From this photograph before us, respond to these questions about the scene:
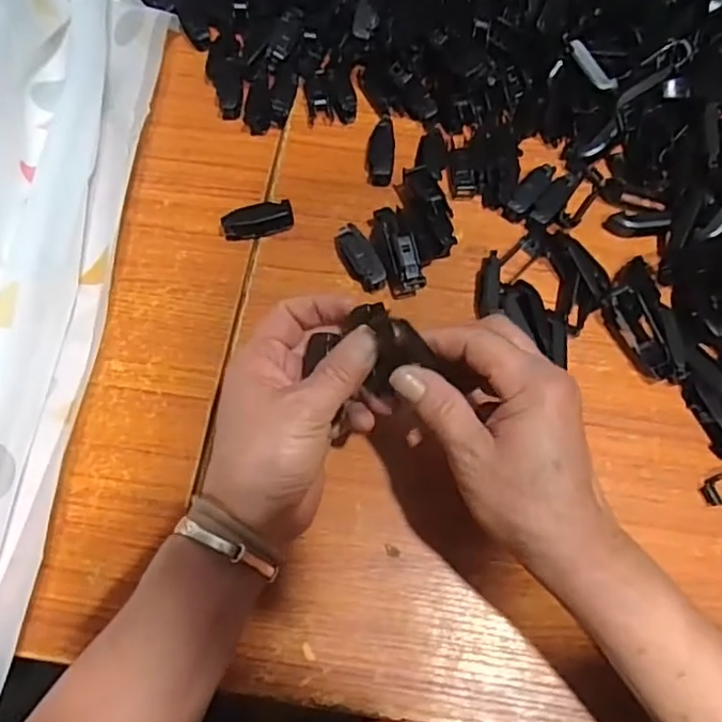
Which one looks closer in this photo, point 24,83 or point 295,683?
point 295,683

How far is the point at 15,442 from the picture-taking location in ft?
1.229

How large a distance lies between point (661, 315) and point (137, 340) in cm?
34.4

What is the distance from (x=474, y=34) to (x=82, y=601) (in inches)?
17.37

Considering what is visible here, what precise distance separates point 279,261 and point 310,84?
151 mm

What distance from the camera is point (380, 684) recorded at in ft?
1.131

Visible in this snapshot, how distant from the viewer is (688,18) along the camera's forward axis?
478 mm

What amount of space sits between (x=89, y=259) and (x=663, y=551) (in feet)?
1.362

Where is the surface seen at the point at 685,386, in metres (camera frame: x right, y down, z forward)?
(0.205, 0.016, 0.401)

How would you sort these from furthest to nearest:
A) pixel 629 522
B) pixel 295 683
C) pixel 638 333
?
pixel 638 333
pixel 629 522
pixel 295 683

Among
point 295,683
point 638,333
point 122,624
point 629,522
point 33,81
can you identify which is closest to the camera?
point 122,624

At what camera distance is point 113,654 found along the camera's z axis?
0.916 feet

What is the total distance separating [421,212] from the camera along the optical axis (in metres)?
0.425

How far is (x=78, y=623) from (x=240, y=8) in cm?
44.2

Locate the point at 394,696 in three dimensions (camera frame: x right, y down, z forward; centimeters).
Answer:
(1.8, 18.2, 34.2)

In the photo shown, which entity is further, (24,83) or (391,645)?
(24,83)

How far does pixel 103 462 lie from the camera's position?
0.387 m

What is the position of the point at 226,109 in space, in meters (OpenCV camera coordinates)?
(-0.101, -0.190, 0.477)

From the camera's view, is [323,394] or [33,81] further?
[33,81]

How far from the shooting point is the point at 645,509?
38.1 centimetres

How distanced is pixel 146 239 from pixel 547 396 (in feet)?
0.990

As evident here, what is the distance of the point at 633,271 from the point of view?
0.430 metres

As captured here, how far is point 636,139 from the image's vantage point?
46.3 cm
